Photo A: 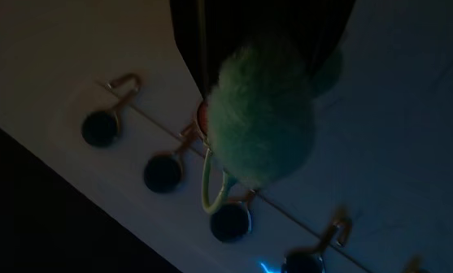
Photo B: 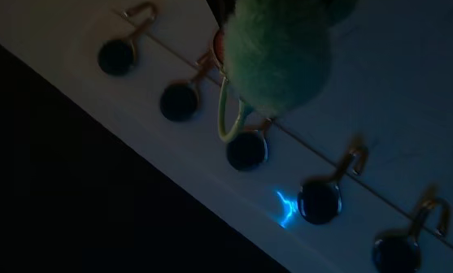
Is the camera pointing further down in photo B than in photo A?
Yes
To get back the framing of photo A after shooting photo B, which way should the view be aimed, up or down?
Up
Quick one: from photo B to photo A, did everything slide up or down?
Down
